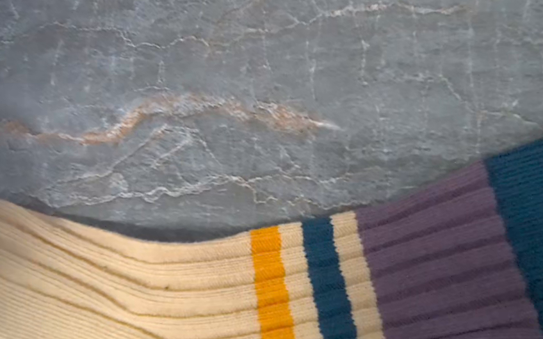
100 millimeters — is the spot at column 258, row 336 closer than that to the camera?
nope
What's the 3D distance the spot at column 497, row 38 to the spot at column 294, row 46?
86 millimeters
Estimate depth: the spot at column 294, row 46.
199 millimeters
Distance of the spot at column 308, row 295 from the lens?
168 millimeters
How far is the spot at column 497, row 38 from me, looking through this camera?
180 millimeters
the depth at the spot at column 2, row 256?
202 millimeters
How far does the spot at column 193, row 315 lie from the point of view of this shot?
176 millimeters
